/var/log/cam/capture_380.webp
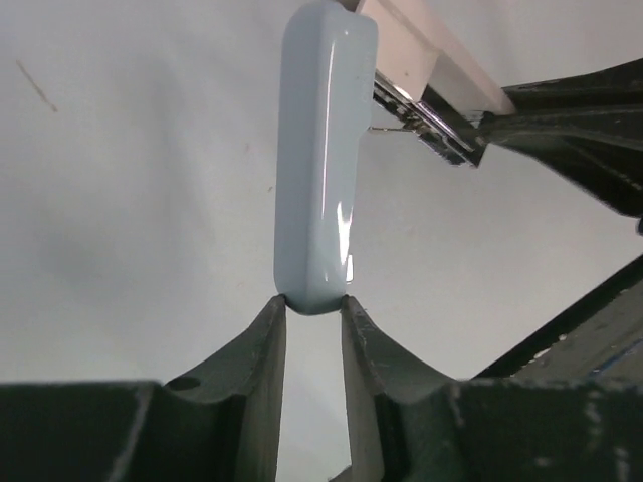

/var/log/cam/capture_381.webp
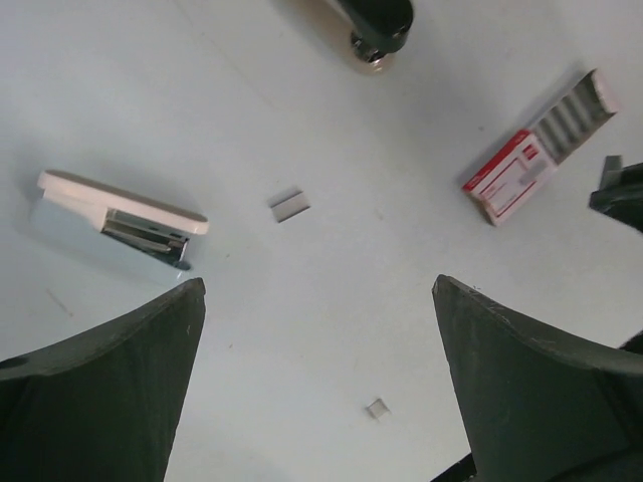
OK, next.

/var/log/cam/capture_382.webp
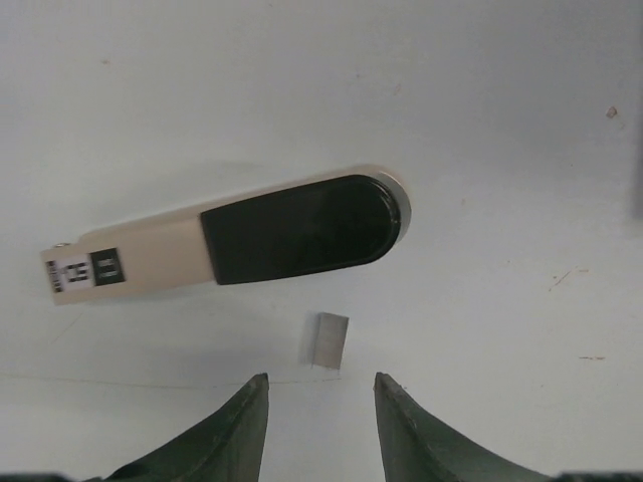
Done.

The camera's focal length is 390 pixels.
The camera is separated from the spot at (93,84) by 16.5 centimeters.
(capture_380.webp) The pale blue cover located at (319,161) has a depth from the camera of 12.3 centimeters.
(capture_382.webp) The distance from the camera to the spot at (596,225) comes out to 16.5 centimeters.
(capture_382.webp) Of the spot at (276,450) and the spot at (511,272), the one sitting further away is the spot at (276,450).
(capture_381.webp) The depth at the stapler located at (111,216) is 24.9 centimeters.
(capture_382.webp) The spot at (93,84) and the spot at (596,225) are 22.2 centimeters apart.
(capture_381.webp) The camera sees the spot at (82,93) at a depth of 25.5 centimeters.
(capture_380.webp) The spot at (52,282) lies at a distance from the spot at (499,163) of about 29.2 centimeters.
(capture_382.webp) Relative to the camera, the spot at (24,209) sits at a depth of 18.8 centimeters.
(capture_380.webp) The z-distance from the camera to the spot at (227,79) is 21.1 centimeters.
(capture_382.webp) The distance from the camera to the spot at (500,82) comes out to 15.1 centimeters.
